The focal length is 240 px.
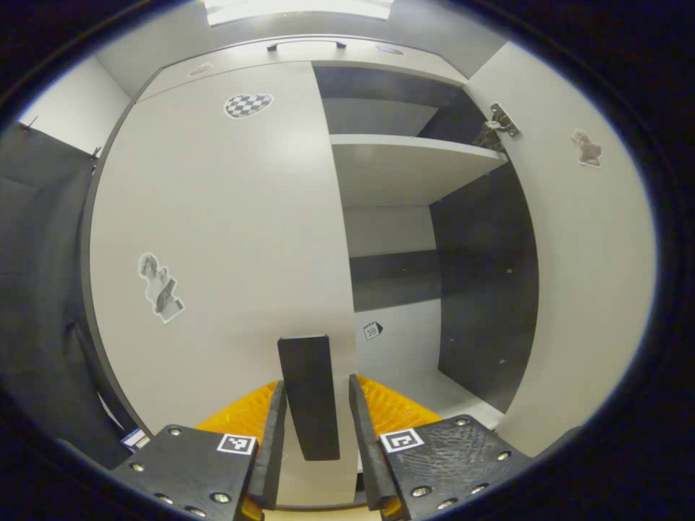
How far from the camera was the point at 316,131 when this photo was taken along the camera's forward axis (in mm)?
171

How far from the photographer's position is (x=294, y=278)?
0.515 feet

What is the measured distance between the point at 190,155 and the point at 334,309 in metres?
0.198

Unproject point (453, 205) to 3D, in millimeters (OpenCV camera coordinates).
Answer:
(215, -123, 415)

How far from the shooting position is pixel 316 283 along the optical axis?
0.159 metres

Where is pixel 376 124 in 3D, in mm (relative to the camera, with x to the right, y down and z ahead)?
(71, -307, 386)

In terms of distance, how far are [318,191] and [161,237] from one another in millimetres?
138

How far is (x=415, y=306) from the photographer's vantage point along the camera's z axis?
0.493 metres

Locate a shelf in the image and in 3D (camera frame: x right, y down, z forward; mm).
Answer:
(406,163), at (82, -145, 275)

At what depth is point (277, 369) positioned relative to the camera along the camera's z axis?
0.489ft

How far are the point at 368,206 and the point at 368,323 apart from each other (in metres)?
0.278

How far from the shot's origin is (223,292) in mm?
149

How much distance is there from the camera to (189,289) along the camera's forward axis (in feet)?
0.478

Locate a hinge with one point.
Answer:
(500, 126)

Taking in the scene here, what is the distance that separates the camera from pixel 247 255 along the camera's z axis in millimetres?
154

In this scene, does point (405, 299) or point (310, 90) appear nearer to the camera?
point (310, 90)

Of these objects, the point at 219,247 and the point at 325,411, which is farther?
the point at 219,247

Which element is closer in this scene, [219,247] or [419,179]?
[219,247]

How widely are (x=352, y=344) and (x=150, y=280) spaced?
0.579 ft
